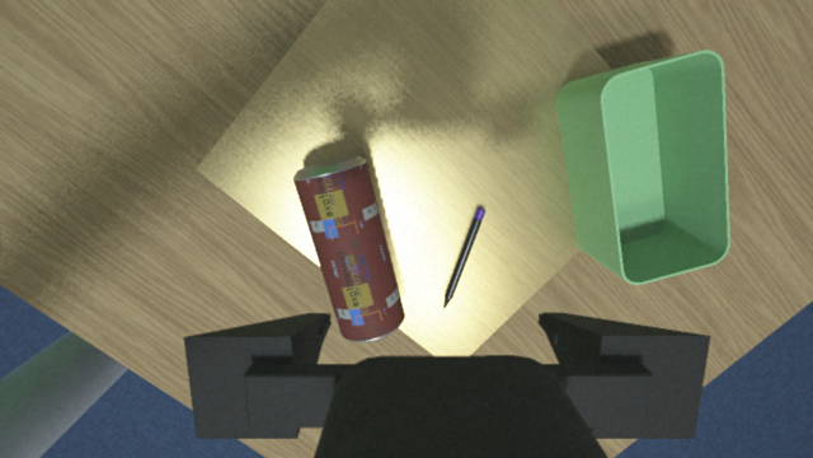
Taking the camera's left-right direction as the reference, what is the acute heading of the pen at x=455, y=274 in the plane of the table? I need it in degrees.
About 72 degrees

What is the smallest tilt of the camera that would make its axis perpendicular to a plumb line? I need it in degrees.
About 73 degrees

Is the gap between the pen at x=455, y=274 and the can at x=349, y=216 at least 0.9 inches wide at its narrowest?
Yes

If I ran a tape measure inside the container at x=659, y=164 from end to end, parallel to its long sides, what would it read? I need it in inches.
About 5.5 inches

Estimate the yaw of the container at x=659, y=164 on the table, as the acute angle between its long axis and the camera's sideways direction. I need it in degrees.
About 75 degrees

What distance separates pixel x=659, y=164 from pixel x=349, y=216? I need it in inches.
About 9.9 inches

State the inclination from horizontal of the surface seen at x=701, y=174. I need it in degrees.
About 90 degrees

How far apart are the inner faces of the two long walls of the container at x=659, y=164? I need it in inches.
About 2.9 inches

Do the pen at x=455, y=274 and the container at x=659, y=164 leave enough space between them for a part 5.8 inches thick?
No

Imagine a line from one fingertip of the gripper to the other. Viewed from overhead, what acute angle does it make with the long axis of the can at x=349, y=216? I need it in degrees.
About 77 degrees

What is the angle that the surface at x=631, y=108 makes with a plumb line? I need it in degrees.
About 90 degrees

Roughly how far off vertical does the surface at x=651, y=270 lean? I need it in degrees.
About 0 degrees

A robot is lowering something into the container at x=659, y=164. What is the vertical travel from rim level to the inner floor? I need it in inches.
About 2.5 inches

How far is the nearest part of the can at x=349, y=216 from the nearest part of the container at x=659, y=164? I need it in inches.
About 5.9 inches

